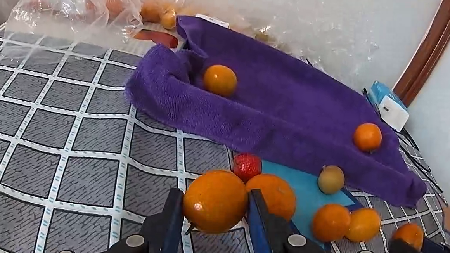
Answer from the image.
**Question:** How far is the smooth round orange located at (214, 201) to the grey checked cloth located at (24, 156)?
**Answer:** ~0.128 metres

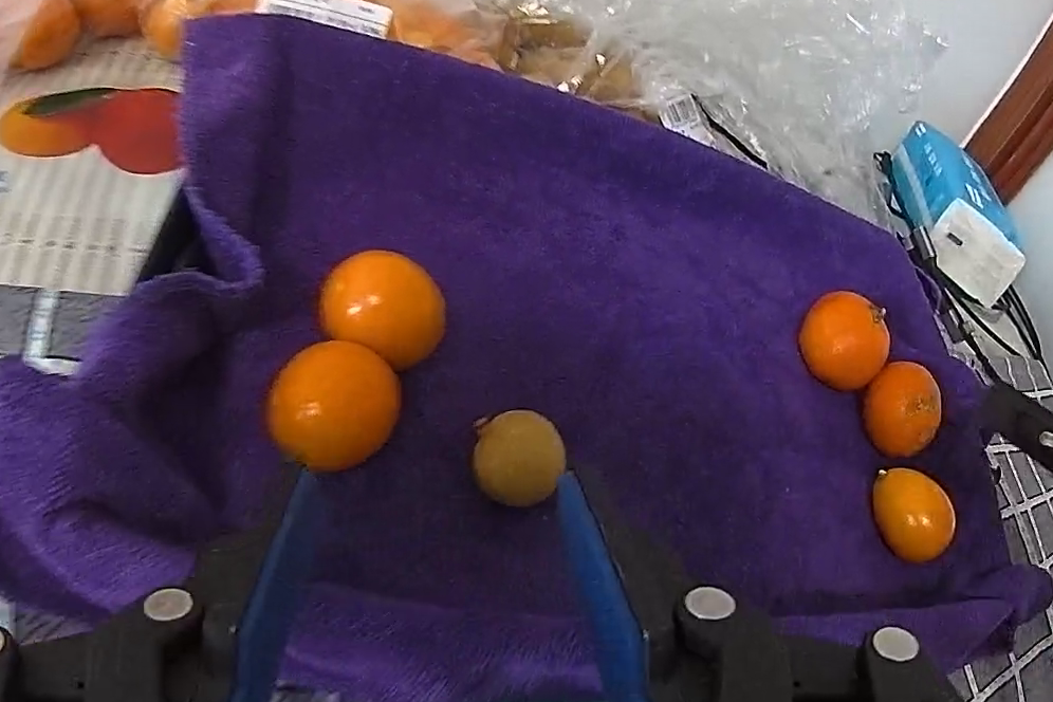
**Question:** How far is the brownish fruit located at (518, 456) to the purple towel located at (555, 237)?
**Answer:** ~0.109 metres

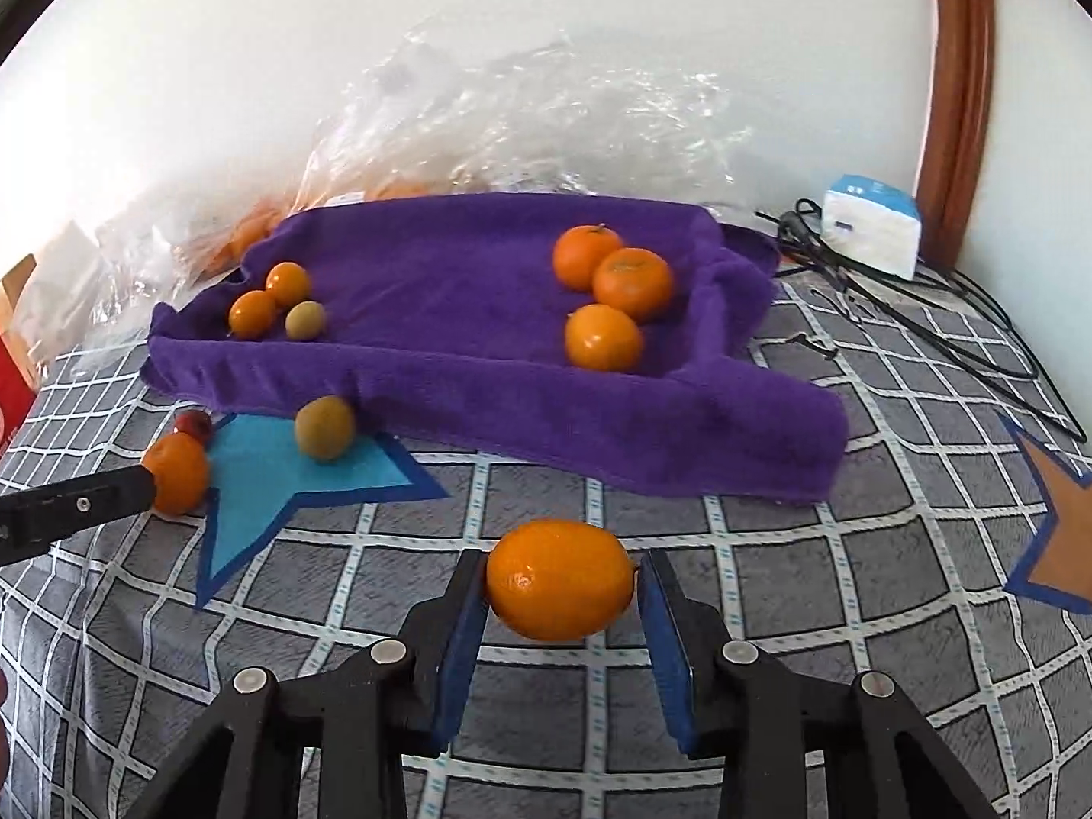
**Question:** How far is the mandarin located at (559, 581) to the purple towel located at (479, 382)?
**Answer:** ~0.088 metres

